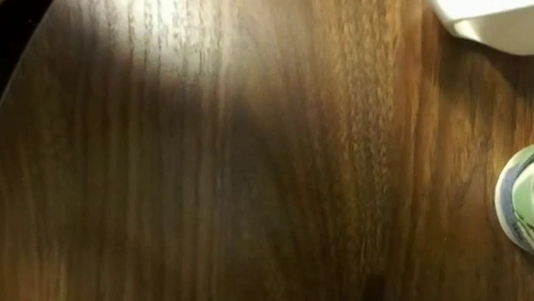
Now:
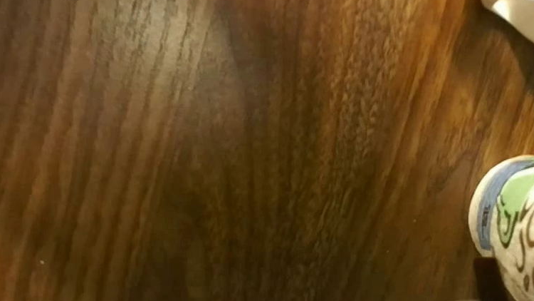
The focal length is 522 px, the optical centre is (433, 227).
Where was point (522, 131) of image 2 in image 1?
[523, 134]
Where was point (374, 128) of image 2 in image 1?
[388, 166]
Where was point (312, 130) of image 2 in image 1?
[334, 182]
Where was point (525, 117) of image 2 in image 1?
[521, 121]
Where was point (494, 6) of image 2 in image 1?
[461, 32]
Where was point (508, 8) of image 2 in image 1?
[474, 30]
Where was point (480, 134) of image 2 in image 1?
[484, 146]
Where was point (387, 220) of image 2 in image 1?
[420, 244]
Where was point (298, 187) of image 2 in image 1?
[335, 234]
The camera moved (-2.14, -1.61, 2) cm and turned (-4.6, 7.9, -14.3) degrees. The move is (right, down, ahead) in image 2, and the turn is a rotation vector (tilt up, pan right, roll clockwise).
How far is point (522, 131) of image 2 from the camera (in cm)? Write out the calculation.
Match in image 1: (523, 134)
Lens distortion: small
With the camera's turn undone = (523, 134) rotated by (4.6, -7.9, 14.3) degrees = (477, 109)
Disparity in x = 477 - 522 = -45 px
Pixels from centre = 477 - 433 = 44 px
Depth = (focal length · move right - pixels from centre · move ahead) / disparity = (522 · (-2.14) - 44 · 2) / (-45) = (-1117.08 - 88) / (-45) = -1205.08 / (-45) = 26.8 cm
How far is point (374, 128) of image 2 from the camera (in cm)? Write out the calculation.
Match in image 1: (388, 166)
Lens distortion: small
With the camera's turn undone = (388, 166) rotated by (4.6, -7.9, 14.3) degrees = (336, 103)
Disparity in x = 336 - 374 = -38 px
Pixels from centre = 336 - 433 = -97 px
Depth = (focal length · move right - pixels from centre · move ahead) / disparity = (522 · (-2.14) - (-97) · 2) / (-38) = (-1117.08 - (-194)) / (-38) = -923.08 / (-38) = 24.3 cm
